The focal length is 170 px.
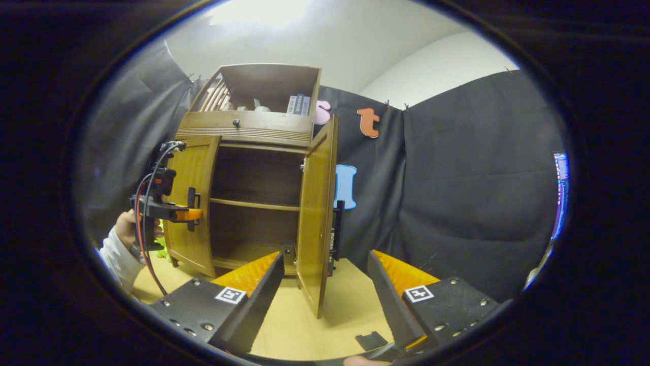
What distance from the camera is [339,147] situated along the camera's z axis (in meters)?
1.06

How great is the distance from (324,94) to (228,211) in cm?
113.9

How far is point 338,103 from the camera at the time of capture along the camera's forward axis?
109.5cm

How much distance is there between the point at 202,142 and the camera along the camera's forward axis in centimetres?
40.2

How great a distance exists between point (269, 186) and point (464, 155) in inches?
44.90

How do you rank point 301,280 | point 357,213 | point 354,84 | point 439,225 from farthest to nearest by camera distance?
point 354,84, point 357,213, point 439,225, point 301,280

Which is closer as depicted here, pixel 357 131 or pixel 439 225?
pixel 439 225

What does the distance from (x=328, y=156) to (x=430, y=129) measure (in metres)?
1.06

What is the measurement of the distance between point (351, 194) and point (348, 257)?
19.68 inches

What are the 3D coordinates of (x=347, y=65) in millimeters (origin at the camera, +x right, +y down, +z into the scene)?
(295, -1925, 1669)

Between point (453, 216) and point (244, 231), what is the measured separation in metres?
1.18

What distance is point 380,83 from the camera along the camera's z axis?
1752 mm

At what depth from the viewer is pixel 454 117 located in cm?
73.9

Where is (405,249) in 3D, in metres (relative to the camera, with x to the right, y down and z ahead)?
(0.551, 0.496, 0.961)

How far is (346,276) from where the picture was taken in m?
0.73

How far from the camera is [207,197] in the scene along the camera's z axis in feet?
1.23

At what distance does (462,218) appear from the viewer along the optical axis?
63.0cm

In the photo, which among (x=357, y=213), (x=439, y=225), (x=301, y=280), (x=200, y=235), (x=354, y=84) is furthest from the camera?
(x=354, y=84)

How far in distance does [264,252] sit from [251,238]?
0.16 m

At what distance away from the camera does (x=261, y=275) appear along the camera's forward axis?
3.92 inches

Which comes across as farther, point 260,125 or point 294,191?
point 294,191

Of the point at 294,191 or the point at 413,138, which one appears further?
the point at 413,138

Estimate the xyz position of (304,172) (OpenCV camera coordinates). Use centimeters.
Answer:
(-7.3, -5.8, 56.1)
